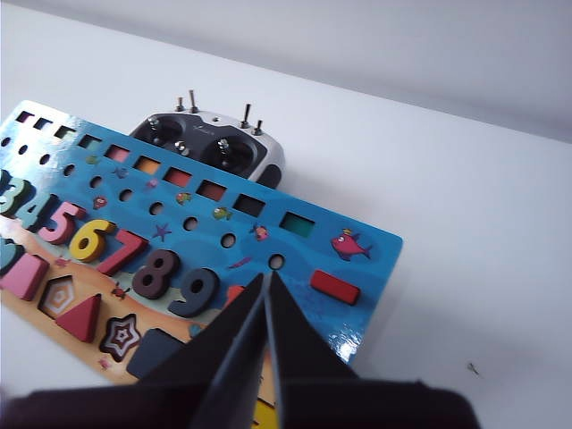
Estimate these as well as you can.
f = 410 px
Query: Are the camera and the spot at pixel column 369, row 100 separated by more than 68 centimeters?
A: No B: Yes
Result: A: No
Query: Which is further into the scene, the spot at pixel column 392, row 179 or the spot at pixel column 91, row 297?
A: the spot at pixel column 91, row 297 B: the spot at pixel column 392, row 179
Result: B: the spot at pixel column 392, row 179
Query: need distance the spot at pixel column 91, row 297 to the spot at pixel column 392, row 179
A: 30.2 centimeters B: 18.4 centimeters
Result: A: 30.2 centimeters
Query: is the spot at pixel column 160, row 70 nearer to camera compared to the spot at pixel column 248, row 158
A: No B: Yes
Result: A: No
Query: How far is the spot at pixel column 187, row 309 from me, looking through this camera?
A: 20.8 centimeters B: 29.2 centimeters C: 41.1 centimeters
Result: B: 29.2 centimeters
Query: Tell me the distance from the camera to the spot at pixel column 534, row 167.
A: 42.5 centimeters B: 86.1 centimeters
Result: A: 42.5 centimeters
